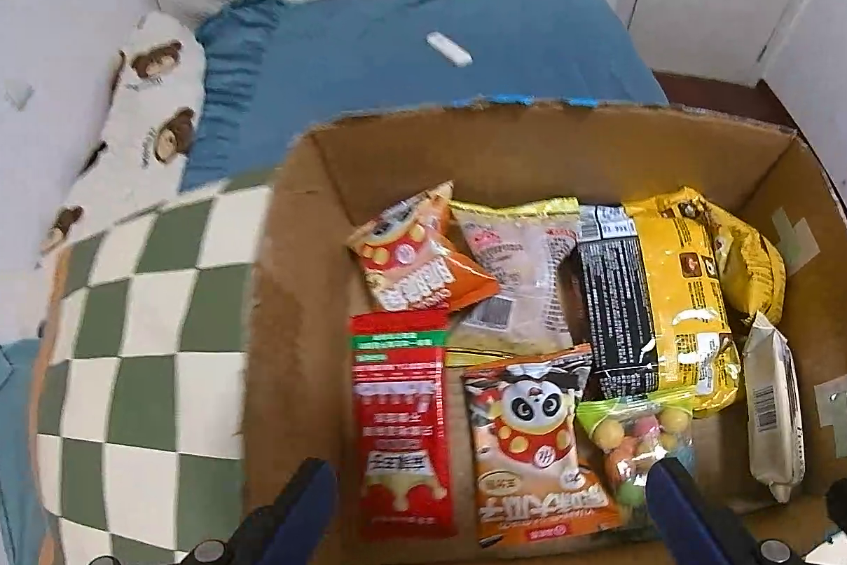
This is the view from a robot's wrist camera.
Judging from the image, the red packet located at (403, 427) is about 129 millimeters long.
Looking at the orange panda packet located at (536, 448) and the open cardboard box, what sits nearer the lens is the open cardboard box.
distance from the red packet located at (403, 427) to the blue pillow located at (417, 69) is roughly 928 millimeters
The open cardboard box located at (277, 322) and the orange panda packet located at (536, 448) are 146 millimeters apart.
